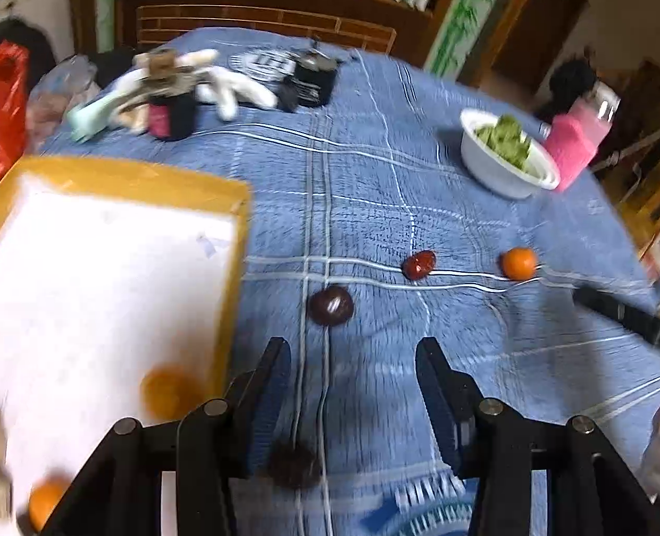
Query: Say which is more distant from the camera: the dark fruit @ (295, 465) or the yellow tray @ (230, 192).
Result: the yellow tray
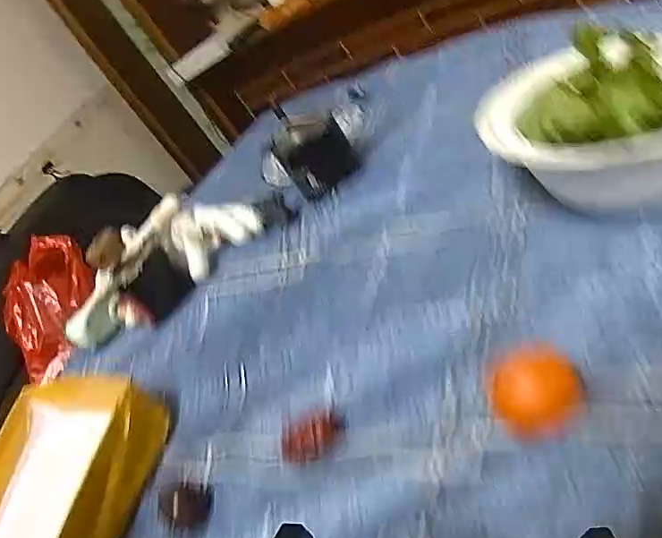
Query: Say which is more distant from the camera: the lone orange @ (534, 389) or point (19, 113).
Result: point (19, 113)
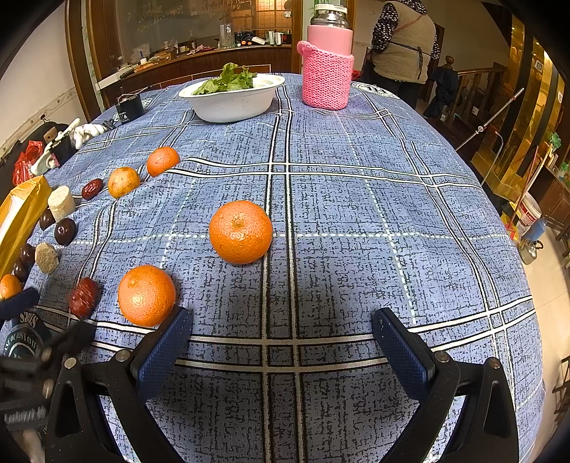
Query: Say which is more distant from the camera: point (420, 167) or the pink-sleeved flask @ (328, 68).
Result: the pink-sleeved flask @ (328, 68)
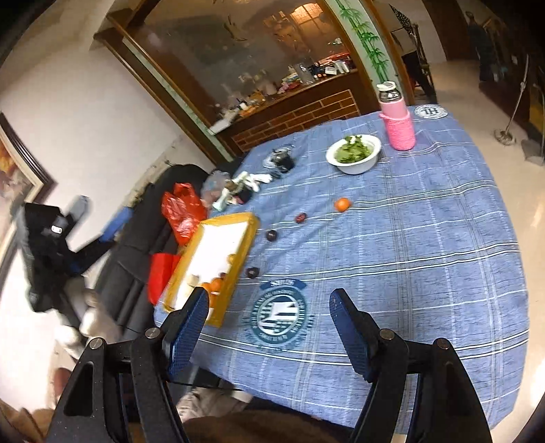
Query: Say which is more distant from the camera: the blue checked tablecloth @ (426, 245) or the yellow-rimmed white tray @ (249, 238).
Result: the yellow-rimmed white tray
